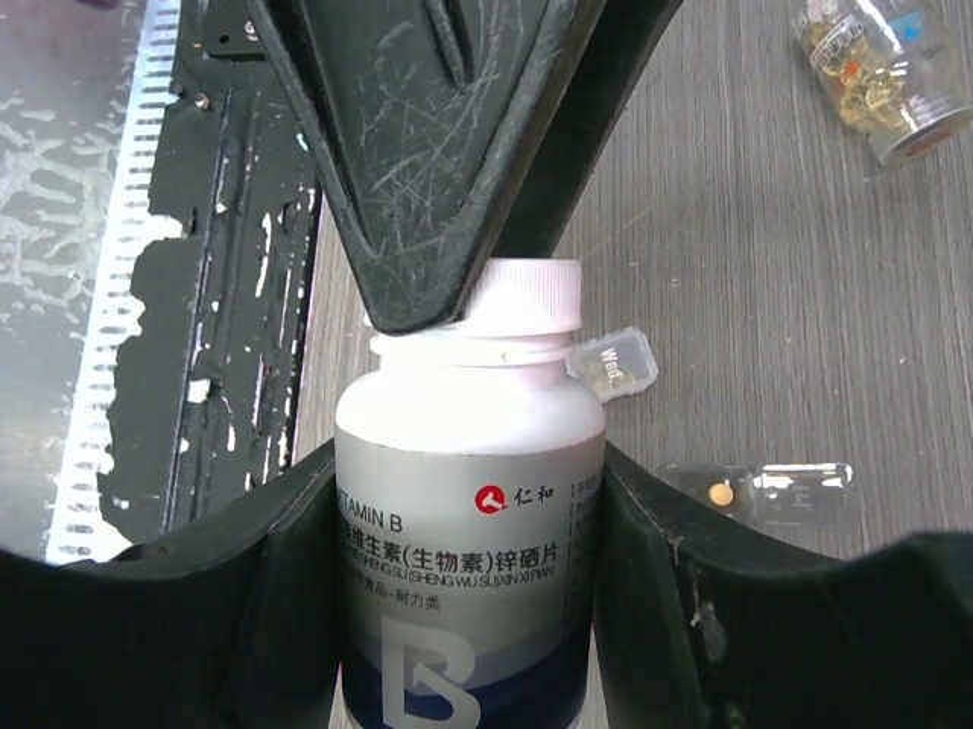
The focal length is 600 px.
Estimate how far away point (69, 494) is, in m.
0.318
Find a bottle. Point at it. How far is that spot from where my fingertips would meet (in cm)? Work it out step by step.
Where the fingertips would meet: at (469, 442), depth ≈ 14.9 cm
Bottle: at (472, 441), depth ≈ 9.1 cm
Ahead = object depth - fingertip depth = 9.1 - 14.9 = -5.8 cm
Right of the fingertips ≈ 0.1 cm
Down from the fingertips ≈ -0.7 cm
Straight-line distance = sqrt(ahead^2 + right^2 + down^2) = sqrt((-5.8)^2 + 0.1^2 + (-0.7)^2) = 5.8 cm
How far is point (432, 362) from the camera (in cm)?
9.5
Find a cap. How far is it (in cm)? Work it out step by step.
Location: (525, 296)
Edge pixels: (515, 258), (515, 334)
Apparent size = 334 - 258 = 76 px
Actual size ≈ 1.2 cm
Distance = focal length * actual size / apparent size = 600 * 1.2 / 76 = 9.5 cm
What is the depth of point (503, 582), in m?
0.094
